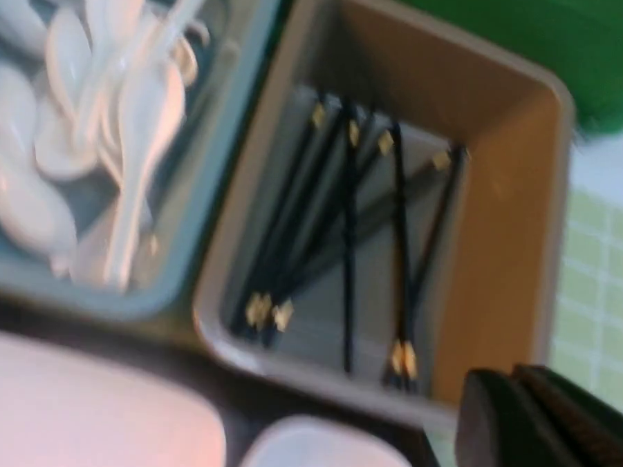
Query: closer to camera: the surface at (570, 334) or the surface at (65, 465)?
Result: I'd say the surface at (65, 465).
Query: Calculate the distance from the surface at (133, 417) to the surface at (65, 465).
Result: The distance is about 4.6 cm.
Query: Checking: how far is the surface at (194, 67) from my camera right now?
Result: About 40.4 cm.
